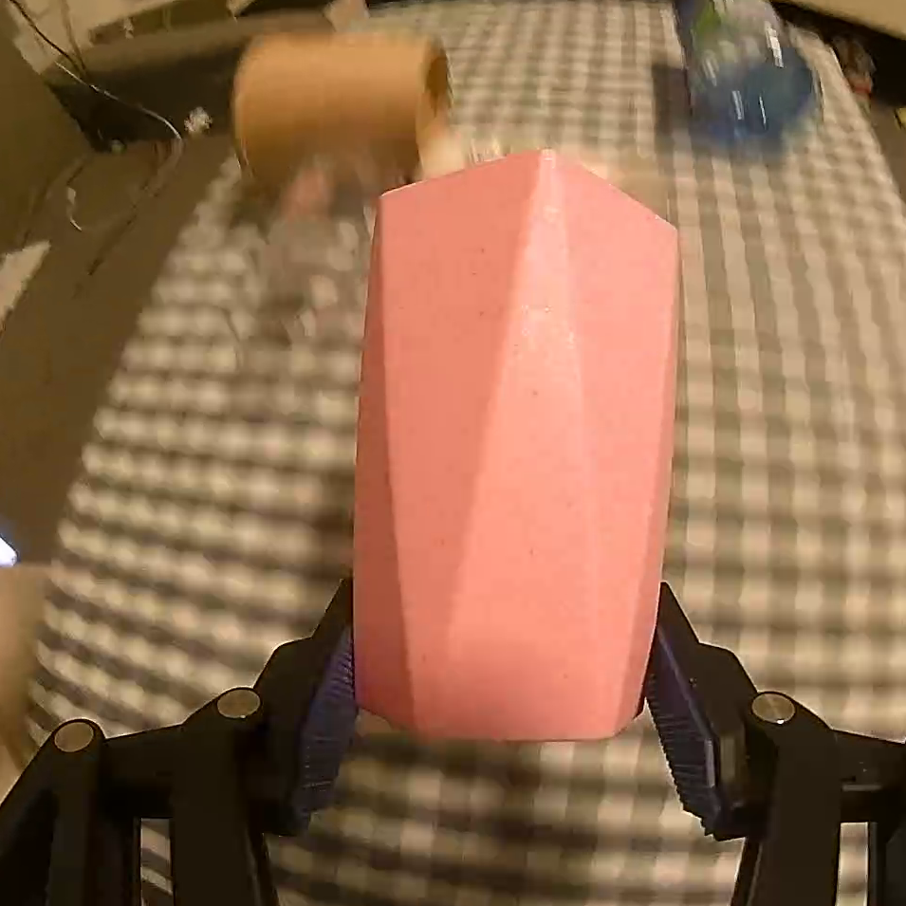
Q1. Is the pink block at [525, 290] less than 0.9 inches wide from edge to edge? True or false?
A1. False.

Q2. From what you can see on screen, is the pink block at [525, 290] up or down from the blue plastic bottle?
A2. Down.

Q3. If someone dragged the pink block at [525, 290] to the blue plastic bottle, would that drag bring the object closer to the camera or farther from it?
A3. Farther.

Q4. In this image, would the blue plastic bottle be right or left of the pink block at [525, 290]?
A4. Right.

